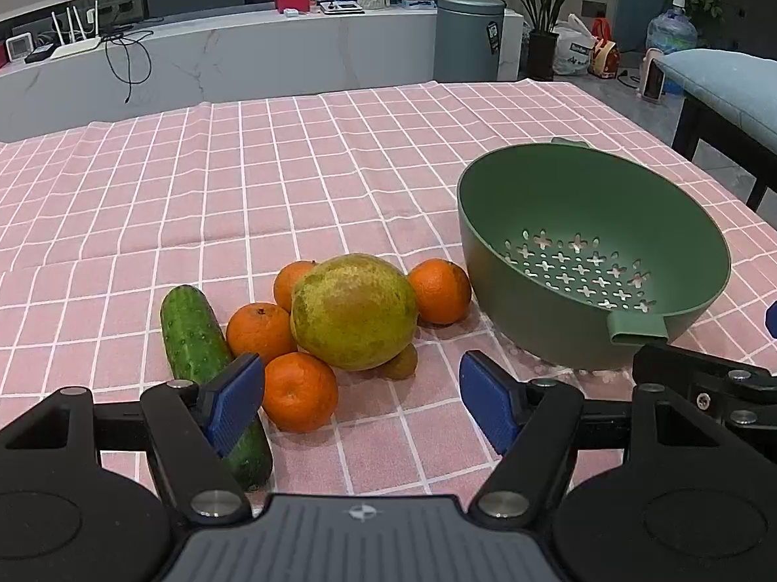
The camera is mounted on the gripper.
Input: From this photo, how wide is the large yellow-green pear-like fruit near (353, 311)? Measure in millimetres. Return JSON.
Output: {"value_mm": 63}
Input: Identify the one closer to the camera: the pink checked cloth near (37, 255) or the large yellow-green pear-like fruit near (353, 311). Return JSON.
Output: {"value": "large yellow-green pear-like fruit"}
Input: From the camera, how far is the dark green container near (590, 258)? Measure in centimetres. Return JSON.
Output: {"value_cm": 37.8}
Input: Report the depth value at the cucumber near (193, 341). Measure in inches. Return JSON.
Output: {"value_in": 10.3}
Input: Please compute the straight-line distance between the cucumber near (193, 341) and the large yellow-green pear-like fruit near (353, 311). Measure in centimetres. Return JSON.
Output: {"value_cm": 10.0}
